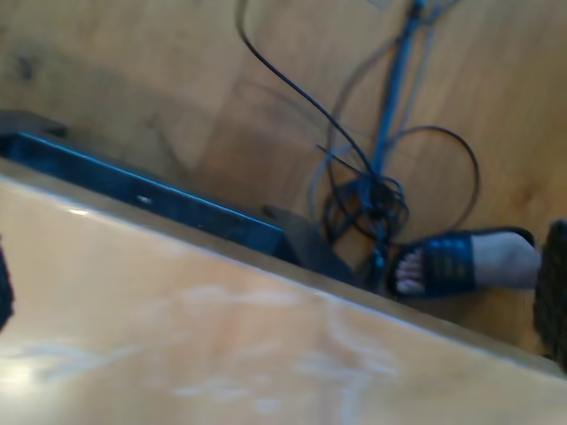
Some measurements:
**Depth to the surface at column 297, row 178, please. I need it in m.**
0.569 meters

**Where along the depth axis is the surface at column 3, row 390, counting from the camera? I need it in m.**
0.277 meters

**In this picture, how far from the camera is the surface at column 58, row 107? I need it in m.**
0.520 meters

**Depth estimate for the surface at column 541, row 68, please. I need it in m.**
0.592 meters

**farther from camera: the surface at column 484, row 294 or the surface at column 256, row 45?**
the surface at column 484, row 294

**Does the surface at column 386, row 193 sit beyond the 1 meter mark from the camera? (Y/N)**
N

